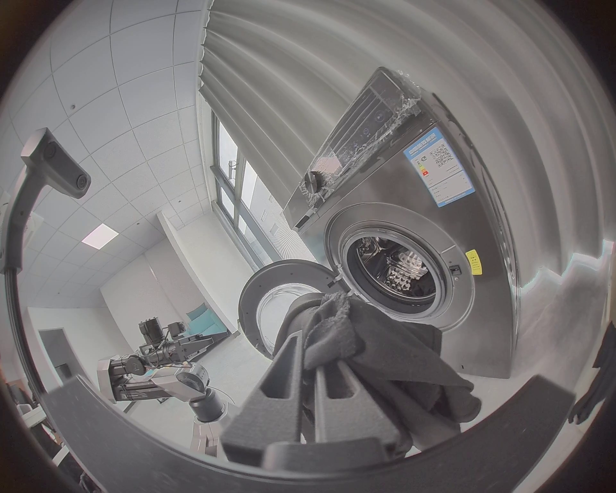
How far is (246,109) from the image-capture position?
3.216 ft

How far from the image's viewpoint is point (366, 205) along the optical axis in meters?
0.352

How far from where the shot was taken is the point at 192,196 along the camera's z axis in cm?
297.4

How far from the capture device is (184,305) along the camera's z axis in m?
3.179

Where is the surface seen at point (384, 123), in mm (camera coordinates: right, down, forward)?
(120, -193, 211)

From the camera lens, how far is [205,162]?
248.2 centimetres

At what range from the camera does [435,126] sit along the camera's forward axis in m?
0.166

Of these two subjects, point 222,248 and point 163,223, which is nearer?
point 163,223

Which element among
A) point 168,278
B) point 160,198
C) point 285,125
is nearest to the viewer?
point 285,125

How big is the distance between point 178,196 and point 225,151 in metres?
1.436

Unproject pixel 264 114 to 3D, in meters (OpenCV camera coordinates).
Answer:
(-0.295, -0.897, 0.933)

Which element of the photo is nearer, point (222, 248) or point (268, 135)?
point (268, 135)

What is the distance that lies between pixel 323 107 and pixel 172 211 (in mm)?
3613

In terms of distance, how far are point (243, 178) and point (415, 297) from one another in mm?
2501

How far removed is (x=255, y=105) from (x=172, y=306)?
418.6cm

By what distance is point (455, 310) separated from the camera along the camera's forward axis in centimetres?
29.5

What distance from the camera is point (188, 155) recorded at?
6.847ft

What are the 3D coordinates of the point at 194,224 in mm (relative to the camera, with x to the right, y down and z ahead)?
(-2751, -525, 3566)

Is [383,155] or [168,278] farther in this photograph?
[168,278]

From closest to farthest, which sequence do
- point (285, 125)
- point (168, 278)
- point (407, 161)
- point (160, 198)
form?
point (407, 161)
point (285, 125)
point (160, 198)
point (168, 278)

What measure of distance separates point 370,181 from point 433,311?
364 millimetres

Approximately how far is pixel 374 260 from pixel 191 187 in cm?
350.6

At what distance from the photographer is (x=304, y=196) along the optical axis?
49.2 cm
